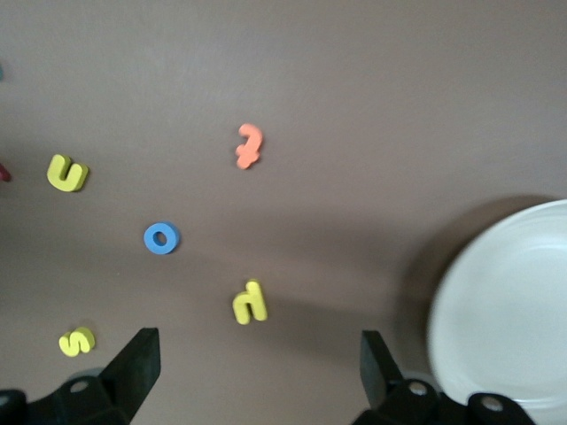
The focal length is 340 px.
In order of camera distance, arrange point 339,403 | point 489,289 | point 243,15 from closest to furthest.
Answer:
1. point 243,15
2. point 489,289
3. point 339,403

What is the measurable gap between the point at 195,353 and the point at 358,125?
227 mm

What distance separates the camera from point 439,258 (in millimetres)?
270

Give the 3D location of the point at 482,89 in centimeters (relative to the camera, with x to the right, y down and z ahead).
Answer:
(14.4, -9.1, 24.9)

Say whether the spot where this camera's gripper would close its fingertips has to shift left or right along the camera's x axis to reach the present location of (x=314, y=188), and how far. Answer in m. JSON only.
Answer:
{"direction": "right", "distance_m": 0.032}

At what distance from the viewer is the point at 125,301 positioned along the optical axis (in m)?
0.28

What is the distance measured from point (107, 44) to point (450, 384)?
36.9 centimetres

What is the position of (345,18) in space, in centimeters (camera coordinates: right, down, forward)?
(4.2, -13.9, 24.2)

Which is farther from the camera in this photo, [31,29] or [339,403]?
[339,403]

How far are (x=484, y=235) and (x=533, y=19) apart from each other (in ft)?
0.51

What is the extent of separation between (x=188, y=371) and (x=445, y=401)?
0.24 meters

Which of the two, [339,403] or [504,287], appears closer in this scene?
[504,287]

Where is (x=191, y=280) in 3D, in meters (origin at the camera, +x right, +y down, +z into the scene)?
(-0.076, 0.054, 0.276)

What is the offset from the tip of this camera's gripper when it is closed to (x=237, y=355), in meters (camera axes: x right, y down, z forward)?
(-0.029, 0.059, 0.123)

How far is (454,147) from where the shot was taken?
25.6 centimetres

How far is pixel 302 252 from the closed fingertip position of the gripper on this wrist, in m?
0.11

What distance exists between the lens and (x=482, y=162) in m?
0.26

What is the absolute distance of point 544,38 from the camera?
24.3 centimetres

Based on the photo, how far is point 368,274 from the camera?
0.896ft

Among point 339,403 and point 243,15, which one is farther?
point 339,403

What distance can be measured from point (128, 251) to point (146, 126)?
0.10m

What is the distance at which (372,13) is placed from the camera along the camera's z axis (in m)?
0.24

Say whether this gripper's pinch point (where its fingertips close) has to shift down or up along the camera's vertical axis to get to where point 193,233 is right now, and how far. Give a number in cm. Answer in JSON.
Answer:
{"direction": "up", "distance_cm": 4.4}

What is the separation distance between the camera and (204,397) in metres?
0.29

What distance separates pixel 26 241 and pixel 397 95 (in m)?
0.31

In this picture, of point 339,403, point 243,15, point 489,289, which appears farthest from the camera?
point 339,403

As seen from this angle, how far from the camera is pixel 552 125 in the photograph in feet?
0.83
